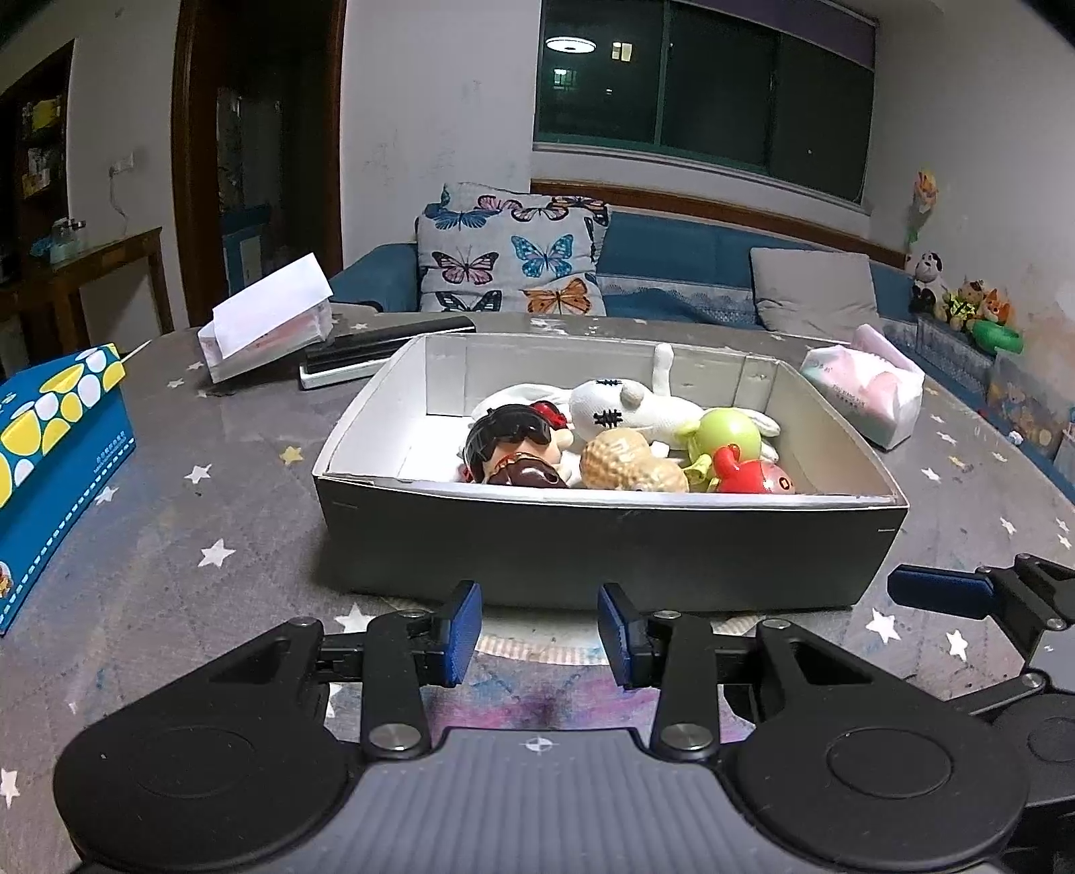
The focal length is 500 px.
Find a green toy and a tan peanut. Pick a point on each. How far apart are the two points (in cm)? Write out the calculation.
Green toy: pixel (729, 434), depth ≈ 29.3 cm
Tan peanut: pixel (632, 468), depth ≈ 27.1 cm
Gap across the image ≈ 7.0 cm
Depth gap = 29.3 − 27.1 = 2.2 cm
Distance = √(gap across the image² + depth gap²) = √(7.0² + 2.2²) = 7.3 cm
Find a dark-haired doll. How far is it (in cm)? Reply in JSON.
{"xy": [518, 444], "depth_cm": 26.7}
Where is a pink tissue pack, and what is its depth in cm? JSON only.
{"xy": [867, 390], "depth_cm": 38.7}
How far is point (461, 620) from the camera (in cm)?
11.5
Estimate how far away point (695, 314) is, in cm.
174.6
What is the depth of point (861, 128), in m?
2.023
